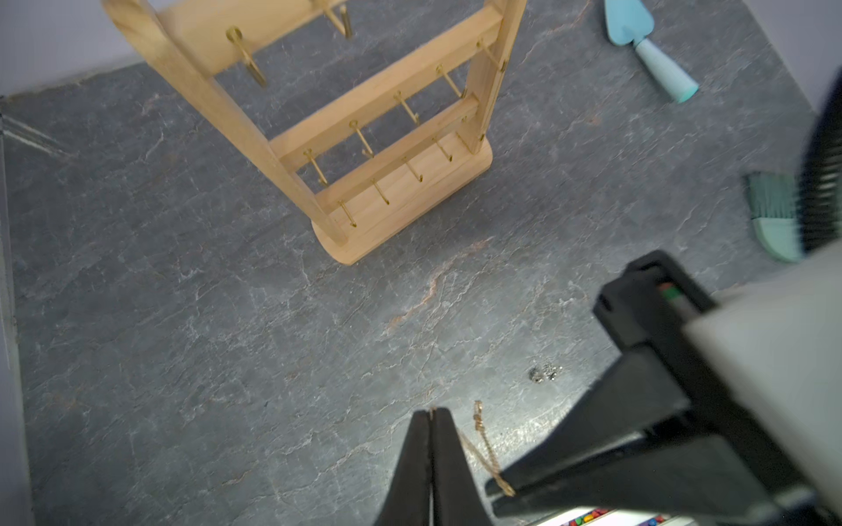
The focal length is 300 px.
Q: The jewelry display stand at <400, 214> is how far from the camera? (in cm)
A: 38.0 cm.
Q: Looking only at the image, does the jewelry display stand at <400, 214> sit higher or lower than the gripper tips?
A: Higher.
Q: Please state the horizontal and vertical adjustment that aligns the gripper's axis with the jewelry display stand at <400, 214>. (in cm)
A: Left by 3.1 cm; down by 3.6 cm.
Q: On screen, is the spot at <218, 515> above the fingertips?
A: No.
